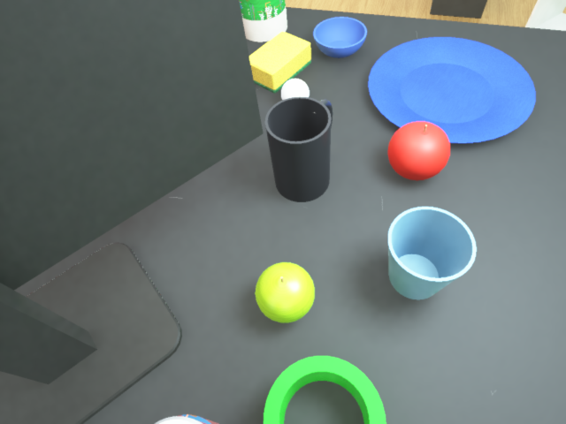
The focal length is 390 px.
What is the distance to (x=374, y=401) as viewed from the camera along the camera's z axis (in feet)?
1.081

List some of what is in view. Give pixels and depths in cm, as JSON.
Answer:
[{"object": "sponge", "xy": [279, 61], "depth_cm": 60.6}, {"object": "plate", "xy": [453, 87], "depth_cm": 59.0}, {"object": "mug", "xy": [300, 158], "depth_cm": 43.2}, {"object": "ball", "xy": [294, 89], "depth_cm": 56.7}]

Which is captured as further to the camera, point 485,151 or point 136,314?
point 485,151

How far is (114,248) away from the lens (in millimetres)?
479

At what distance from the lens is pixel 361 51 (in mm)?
663

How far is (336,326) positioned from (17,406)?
13.16 inches

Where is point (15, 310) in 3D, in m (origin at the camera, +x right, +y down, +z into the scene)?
(-0.211, 0.078, 0.304)

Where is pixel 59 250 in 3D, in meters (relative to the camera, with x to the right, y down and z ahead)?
(-0.190, 0.033, 0.327)

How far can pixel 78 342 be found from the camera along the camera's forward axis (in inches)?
15.07

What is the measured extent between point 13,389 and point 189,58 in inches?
14.95

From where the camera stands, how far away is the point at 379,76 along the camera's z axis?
1.980 ft

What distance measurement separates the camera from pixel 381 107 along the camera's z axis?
56.3cm

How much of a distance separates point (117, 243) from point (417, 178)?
15.15 inches

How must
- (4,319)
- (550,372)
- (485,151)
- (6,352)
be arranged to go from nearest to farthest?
1. (4,319)
2. (6,352)
3. (550,372)
4. (485,151)

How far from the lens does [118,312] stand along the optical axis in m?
0.434

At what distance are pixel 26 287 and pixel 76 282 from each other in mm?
69

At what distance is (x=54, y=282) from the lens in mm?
461

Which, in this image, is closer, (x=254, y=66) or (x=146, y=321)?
(x=146, y=321)
